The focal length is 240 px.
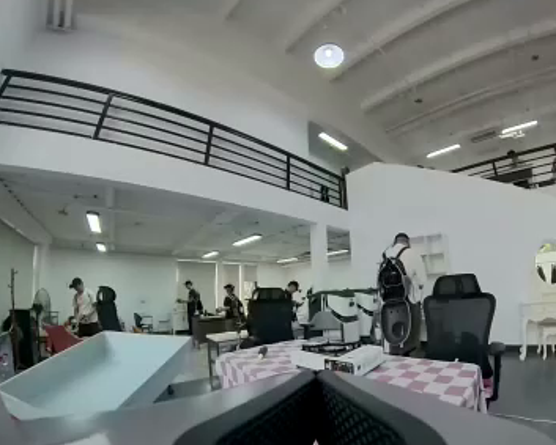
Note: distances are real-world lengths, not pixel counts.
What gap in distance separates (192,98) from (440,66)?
18.768 ft

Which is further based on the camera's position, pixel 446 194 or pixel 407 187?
pixel 407 187

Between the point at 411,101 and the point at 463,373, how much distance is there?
305.56 inches

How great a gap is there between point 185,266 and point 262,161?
183.76 inches

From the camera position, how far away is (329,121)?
5.921 meters

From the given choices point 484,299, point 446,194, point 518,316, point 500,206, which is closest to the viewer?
point 484,299

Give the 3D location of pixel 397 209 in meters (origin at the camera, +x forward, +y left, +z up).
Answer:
(4.146, -2.232, 0.291)

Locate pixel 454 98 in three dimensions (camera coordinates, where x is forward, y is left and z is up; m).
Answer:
(5.612, -4.966, 3.914)

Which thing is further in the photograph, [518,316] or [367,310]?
[367,310]

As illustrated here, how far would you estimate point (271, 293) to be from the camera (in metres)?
2.822

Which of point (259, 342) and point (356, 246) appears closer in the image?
point (259, 342)

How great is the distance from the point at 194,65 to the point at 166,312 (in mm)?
6763

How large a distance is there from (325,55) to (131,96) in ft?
10.767

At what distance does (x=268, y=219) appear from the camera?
16.776ft

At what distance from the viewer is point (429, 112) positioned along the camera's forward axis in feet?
20.676

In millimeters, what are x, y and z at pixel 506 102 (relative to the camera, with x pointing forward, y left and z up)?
(4971, -6557, 3982)

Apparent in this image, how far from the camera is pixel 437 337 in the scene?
4.394 feet

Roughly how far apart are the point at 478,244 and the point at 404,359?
3.116 metres

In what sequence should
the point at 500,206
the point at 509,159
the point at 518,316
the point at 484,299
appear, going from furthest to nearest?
the point at 509,159
the point at 500,206
the point at 518,316
the point at 484,299

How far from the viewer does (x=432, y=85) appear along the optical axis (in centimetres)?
548.4

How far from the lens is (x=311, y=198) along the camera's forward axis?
4661 mm

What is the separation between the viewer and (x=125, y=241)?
6167 millimetres

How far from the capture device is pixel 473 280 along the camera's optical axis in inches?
50.24
